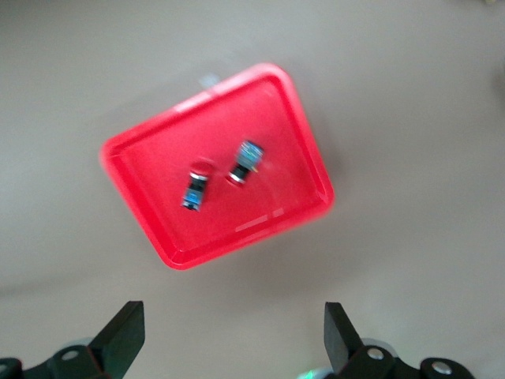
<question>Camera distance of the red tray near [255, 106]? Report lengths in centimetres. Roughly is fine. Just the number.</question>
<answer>50</answer>
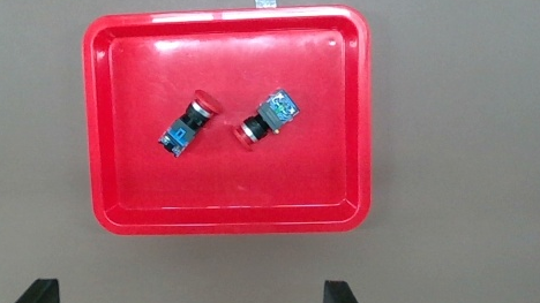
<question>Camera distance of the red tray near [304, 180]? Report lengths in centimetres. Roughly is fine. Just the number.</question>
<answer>55</answer>
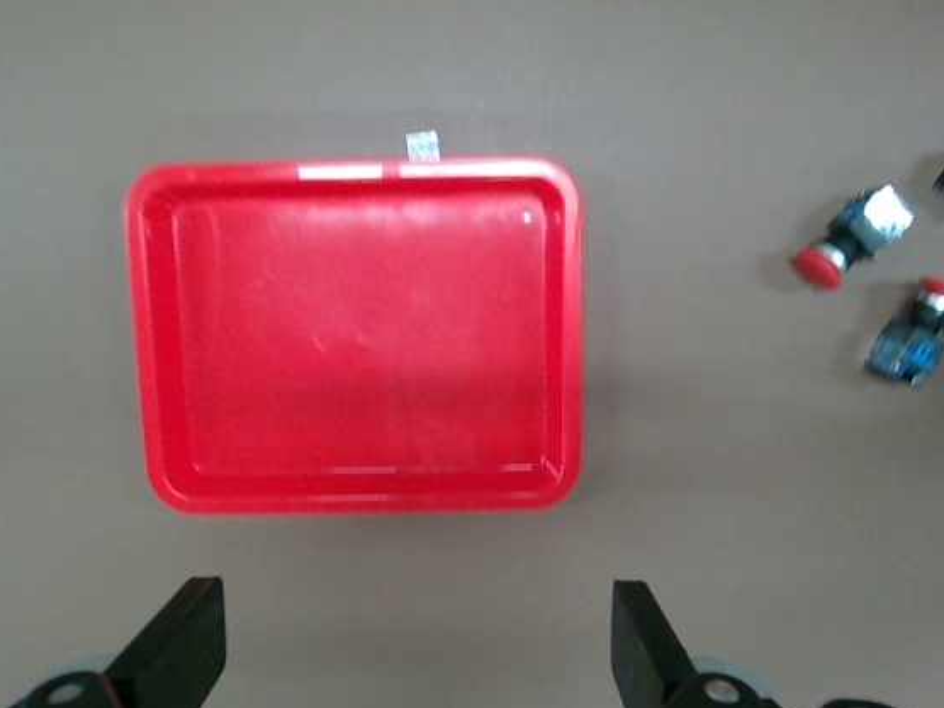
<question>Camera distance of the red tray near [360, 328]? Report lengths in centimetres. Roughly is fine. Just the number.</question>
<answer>51</answer>
